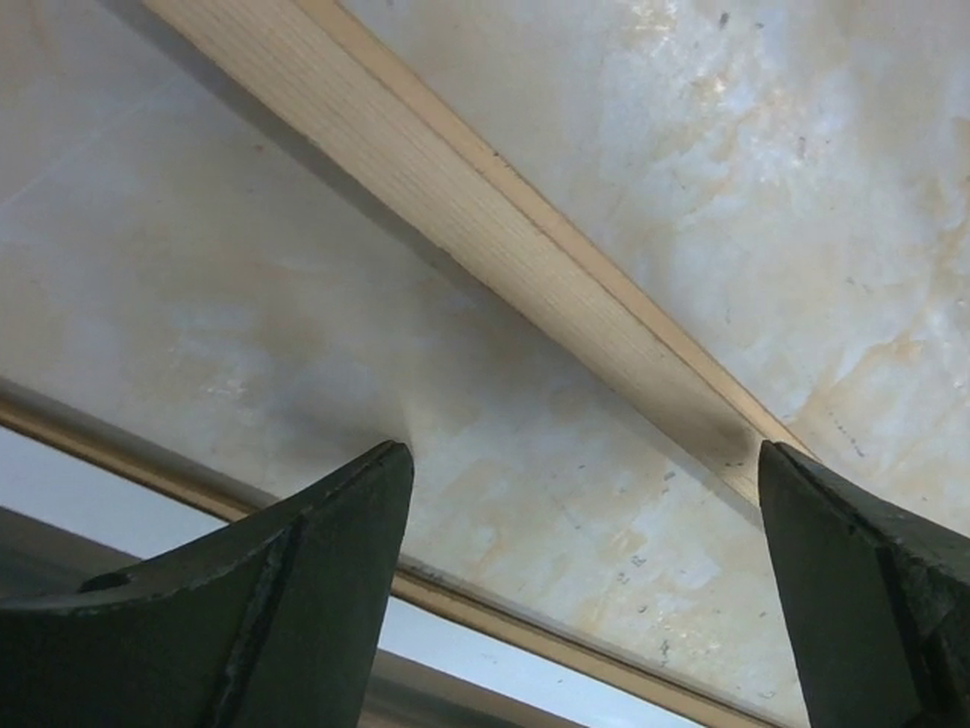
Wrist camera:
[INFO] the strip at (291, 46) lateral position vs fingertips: 47 mm left
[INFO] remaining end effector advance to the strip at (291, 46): 26 mm
